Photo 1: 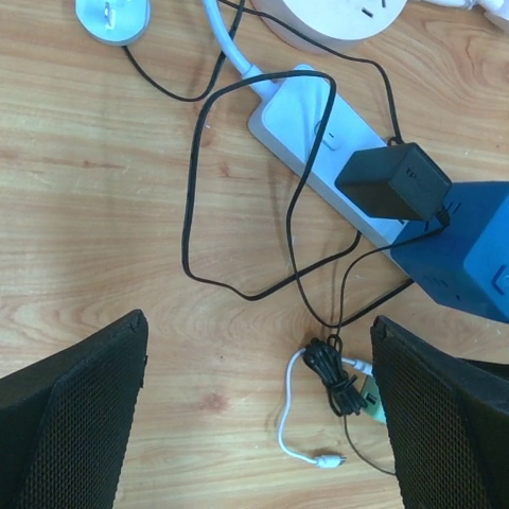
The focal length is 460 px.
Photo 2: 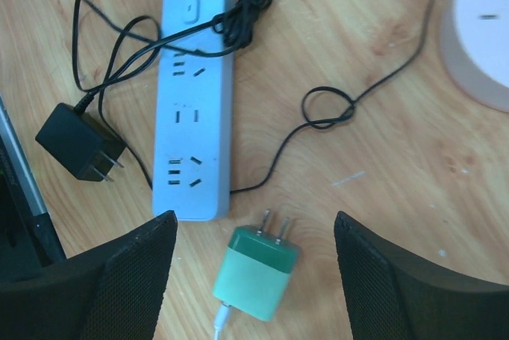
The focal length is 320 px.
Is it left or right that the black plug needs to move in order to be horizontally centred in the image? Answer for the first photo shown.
left
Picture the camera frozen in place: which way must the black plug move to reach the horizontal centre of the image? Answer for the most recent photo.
right
